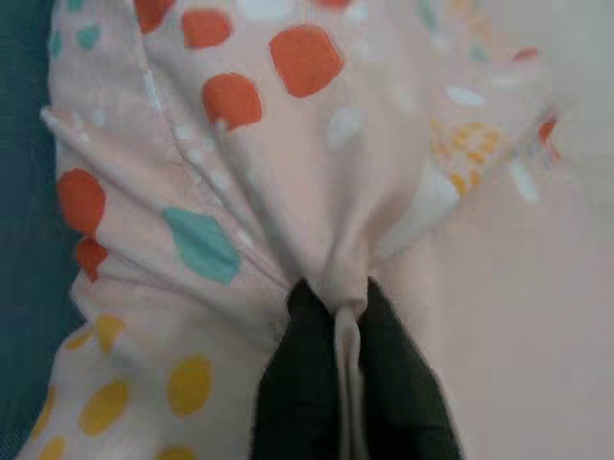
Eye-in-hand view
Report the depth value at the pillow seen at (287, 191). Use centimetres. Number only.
9.4

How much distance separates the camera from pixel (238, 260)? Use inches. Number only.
4.0

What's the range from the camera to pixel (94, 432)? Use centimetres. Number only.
9.7

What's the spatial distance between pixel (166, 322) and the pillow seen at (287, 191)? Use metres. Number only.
0.050

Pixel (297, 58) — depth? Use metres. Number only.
0.102

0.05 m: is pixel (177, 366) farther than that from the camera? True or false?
true

